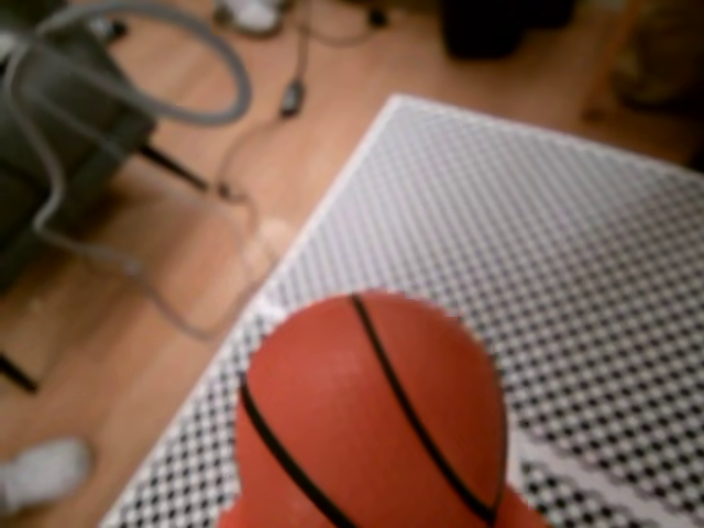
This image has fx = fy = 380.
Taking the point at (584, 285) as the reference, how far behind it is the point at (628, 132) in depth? Approx. 60.8 cm
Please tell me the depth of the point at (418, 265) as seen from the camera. Approx. 25.6 cm
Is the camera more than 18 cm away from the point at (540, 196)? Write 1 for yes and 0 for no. 1
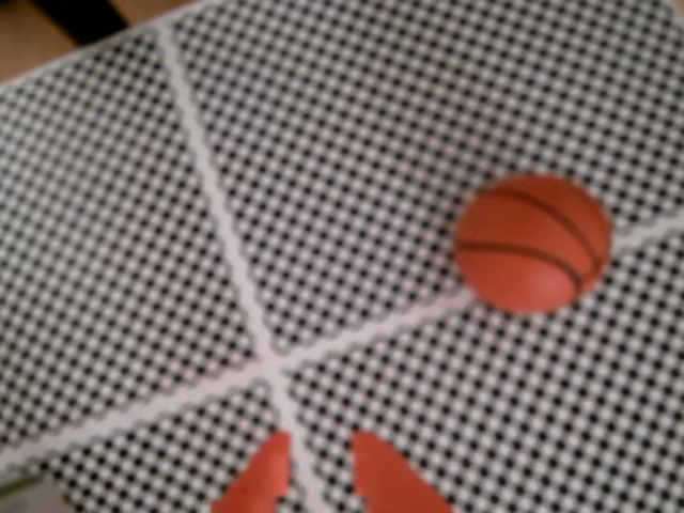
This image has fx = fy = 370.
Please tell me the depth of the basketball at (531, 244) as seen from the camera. Approx. 14.3 cm
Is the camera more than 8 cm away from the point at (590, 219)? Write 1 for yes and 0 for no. 1
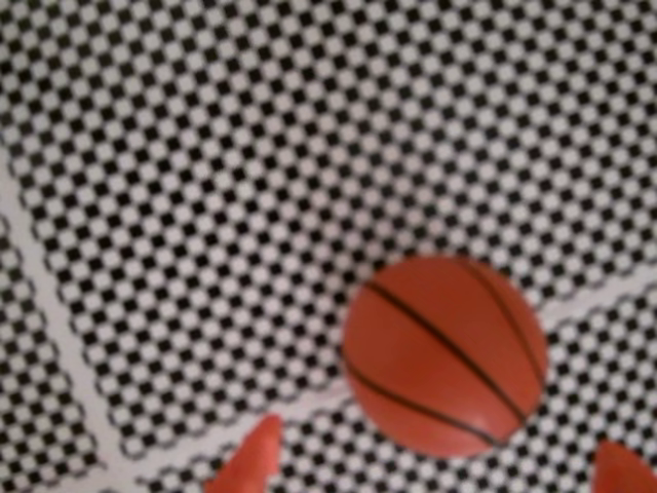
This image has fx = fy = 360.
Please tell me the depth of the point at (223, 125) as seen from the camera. Approx. 14.9 cm
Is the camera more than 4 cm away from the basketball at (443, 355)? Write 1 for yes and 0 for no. 1
